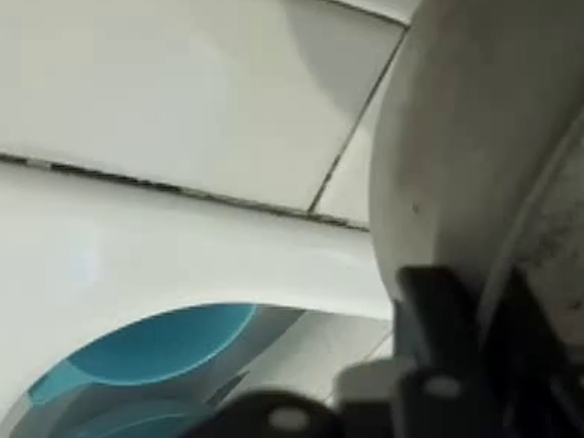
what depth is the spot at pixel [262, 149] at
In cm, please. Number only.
27.7
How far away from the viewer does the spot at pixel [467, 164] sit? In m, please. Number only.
0.157
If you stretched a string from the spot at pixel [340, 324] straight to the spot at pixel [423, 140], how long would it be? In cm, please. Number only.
37.1
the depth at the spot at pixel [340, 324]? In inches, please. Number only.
21.1
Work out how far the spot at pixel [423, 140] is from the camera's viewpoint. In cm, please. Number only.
16.9
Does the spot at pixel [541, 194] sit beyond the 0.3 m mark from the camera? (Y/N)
N
